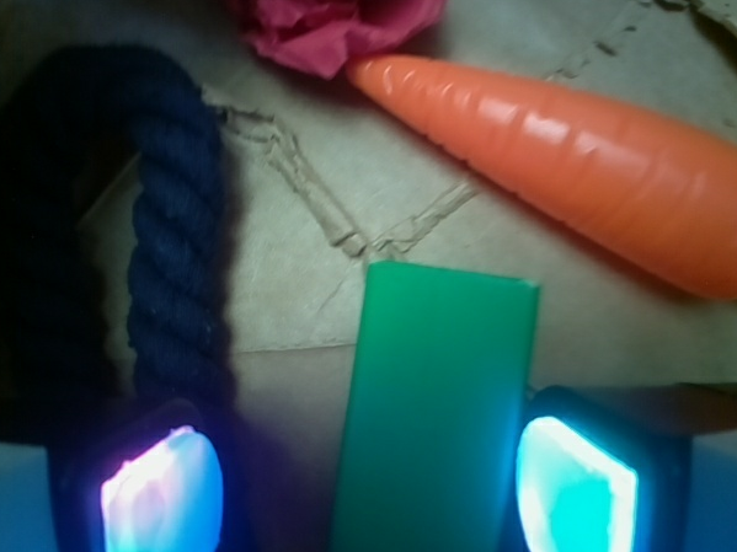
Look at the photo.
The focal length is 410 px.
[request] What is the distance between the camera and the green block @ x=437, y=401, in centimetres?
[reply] 6.7 cm
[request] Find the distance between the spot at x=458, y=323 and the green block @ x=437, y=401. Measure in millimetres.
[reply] 13 mm
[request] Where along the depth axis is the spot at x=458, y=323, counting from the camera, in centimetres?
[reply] 6.7 cm
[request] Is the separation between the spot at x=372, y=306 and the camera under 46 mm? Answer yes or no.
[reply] No
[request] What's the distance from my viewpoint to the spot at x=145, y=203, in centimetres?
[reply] 7.8 cm
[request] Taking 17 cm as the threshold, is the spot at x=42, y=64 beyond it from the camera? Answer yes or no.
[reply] No
